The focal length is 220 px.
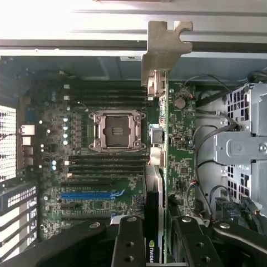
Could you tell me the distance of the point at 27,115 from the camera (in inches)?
15.59

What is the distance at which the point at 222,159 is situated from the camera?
12.50 inches

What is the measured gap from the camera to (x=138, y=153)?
0.397 meters

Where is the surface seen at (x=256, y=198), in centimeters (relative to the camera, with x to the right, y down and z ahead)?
(18.4, 9.7, 31.5)

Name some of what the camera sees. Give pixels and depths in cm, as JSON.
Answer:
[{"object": "pale tan-grey end bracket", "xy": [165, 44], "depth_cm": 11.4}, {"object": "bare CPU socket", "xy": [115, 130], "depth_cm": 39.9}, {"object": "gpu", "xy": [157, 167], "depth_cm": 15.0}]

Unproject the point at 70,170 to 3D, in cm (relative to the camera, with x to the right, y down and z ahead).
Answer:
(-11.0, 6.5, 39.0)

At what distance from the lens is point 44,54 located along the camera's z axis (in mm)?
258

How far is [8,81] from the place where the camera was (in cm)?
30.4

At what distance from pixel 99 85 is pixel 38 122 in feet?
0.419

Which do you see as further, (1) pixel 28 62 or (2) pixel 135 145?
(2) pixel 135 145

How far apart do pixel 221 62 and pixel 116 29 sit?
0.239 meters

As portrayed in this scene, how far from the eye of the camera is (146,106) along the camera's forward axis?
0.399 metres

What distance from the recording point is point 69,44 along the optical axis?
25.5 cm

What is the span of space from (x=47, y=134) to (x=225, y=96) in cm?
33.8

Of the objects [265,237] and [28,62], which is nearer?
[265,237]

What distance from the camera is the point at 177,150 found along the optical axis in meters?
0.398

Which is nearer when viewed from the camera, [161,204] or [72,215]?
[161,204]

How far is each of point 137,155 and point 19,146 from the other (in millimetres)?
200
